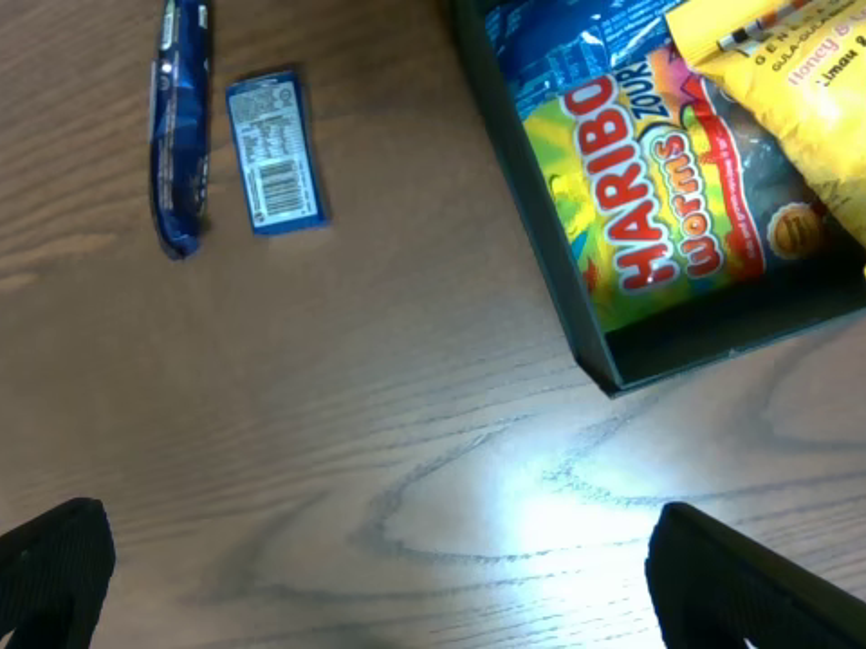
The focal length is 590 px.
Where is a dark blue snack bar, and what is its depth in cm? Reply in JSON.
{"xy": [267, 100], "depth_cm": 29.5}
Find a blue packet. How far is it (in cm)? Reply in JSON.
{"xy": [179, 101], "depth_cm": 30.1}
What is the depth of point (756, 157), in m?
0.260
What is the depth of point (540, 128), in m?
0.290
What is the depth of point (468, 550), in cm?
32.6
